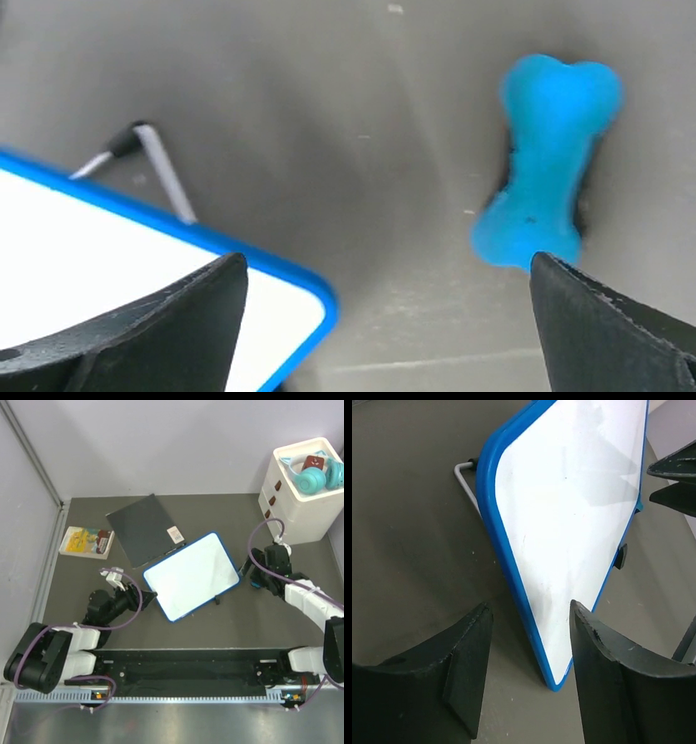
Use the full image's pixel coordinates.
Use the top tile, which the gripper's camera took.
The straight-line distance between the gripper tips and the small blue bone-shaped eraser at (x=545, y=161) is 60 mm.
